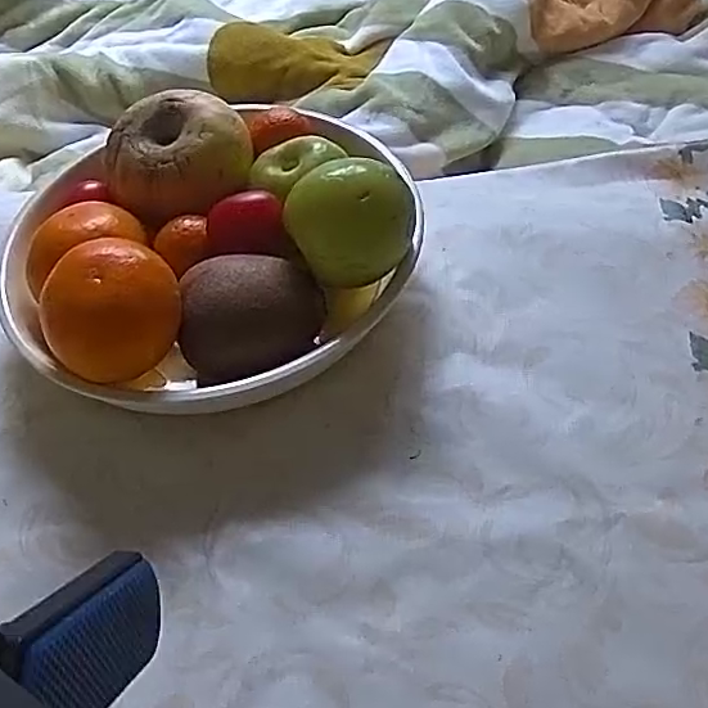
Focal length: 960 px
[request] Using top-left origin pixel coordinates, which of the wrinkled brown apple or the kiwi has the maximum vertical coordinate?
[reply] the kiwi
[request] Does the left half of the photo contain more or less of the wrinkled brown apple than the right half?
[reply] more
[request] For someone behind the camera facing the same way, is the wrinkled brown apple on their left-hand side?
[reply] yes
